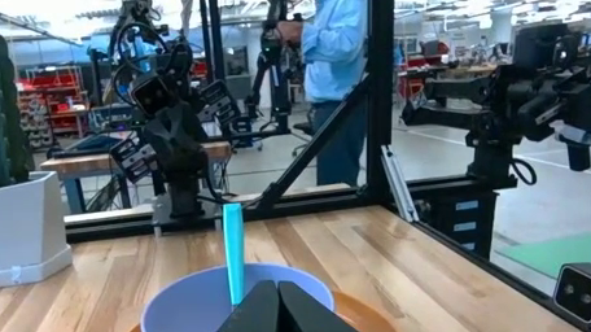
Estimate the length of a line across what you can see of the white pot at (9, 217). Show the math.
Actual size ≈ 14.1 cm
Edges: (3, 188), (19, 284)
Size in pixels = √((19 − 3)² + (284 − 188)²) = 97 px
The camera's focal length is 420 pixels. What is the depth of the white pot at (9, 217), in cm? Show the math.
Distance from the camera = focal length × actual size / size in pixels = 420 × 14.1 / 97 = 61.1 cm
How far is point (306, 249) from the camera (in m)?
0.640
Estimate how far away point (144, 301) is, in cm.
53.1
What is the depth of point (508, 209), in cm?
320.4
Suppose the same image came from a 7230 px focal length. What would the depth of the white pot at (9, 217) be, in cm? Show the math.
Distance from the camera = focal length × actual size / size in pixels = 7230 × 14.1 / 97 = 1051.0 cm
